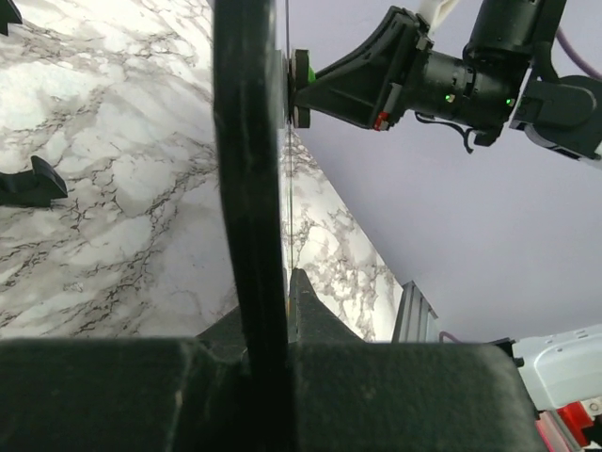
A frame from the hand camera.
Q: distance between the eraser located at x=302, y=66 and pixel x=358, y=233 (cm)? Estimated: 35.6 centimetres.
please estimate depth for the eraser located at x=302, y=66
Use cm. 34.1 centimetres.
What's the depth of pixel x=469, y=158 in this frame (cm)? Pixel x=469, y=158 sits about 61.1 centimetres away.
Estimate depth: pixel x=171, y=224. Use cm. Looks like 30.9 centimetres.
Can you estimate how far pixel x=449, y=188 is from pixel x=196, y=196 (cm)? Best guess: 45.6 centimetres.
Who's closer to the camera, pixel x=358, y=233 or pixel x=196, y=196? Pixel x=196, y=196 is closer to the camera.
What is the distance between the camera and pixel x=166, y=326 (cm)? Roughly 25.7 centimetres.
